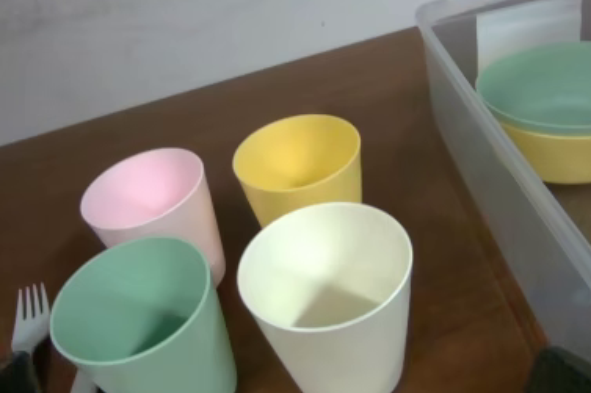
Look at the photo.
Input: Pushing the yellow cup at pixel [297, 158] away from the green cup at pixel [140, 335]: right or left, camera view?
Output: Right.
Input: If a vertical line through the gripper splits the frame and I delete the piece lacking the green cup at pixel [140, 335], is it the right or left piece that gets deleted?
Output: Right.
